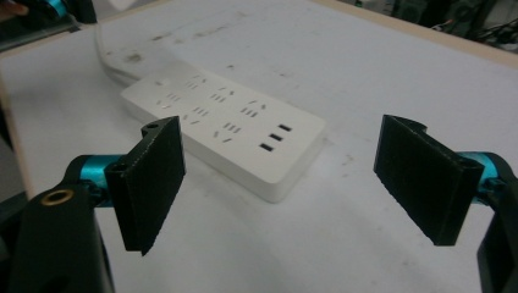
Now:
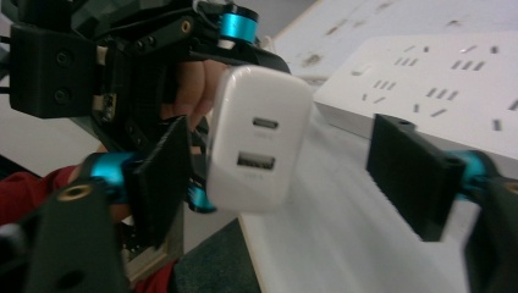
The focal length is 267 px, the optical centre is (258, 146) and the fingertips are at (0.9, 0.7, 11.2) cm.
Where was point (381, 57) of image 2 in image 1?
[179, 77]
